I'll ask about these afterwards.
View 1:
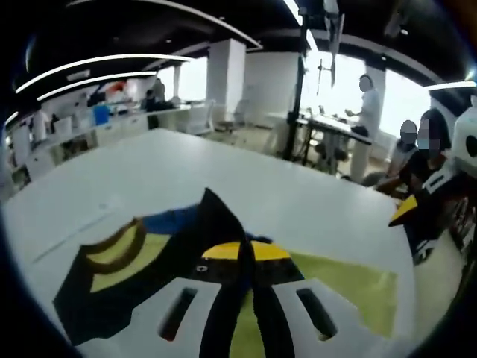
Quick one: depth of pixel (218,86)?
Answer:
3.64 m
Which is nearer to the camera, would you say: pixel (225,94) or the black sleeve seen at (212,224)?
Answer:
the black sleeve seen at (212,224)
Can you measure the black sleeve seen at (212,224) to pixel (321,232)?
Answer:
0.19 m
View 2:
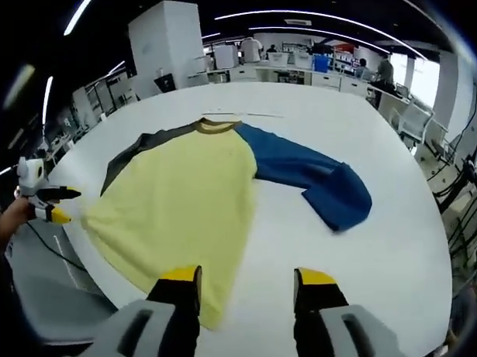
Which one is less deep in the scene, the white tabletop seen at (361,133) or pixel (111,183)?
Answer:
pixel (111,183)
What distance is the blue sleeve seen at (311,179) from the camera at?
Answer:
0.26 m
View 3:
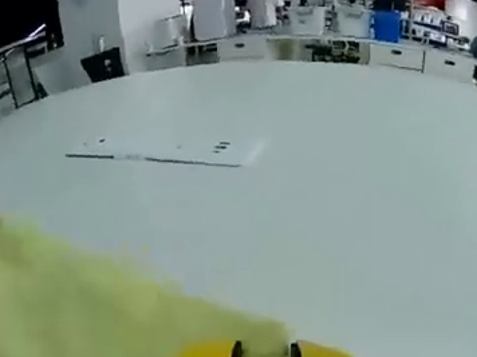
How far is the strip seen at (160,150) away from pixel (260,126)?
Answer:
0.13 m
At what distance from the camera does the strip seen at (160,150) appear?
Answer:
0.32 m
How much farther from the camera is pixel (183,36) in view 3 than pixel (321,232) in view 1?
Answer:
1.97 m
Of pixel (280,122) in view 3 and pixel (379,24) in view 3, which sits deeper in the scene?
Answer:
pixel (379,24) in view 3
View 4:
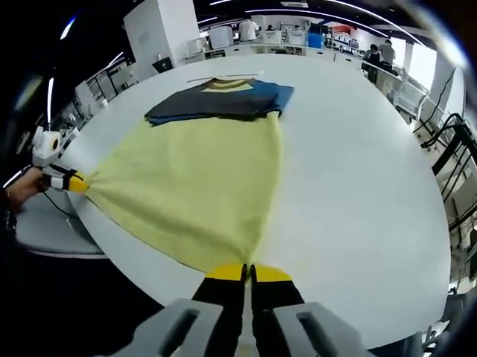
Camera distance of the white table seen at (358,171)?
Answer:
0.15 m
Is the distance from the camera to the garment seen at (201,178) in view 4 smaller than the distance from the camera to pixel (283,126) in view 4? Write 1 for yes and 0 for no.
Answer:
1
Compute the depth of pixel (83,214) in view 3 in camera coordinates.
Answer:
0.23 m
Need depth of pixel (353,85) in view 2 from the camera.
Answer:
1.50 m
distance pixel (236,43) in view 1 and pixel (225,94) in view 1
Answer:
1.53 m
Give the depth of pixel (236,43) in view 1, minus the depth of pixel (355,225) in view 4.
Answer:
2.97 m
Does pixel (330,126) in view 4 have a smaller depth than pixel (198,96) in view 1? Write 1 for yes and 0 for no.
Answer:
1
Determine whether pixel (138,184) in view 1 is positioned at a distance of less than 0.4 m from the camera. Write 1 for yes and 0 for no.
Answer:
1
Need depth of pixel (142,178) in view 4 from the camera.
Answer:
0.19 m
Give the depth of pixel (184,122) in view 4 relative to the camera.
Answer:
0.26 m
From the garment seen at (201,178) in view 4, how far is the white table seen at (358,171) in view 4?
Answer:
0.19 m
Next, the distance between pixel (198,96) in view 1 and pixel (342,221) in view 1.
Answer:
5.22 m
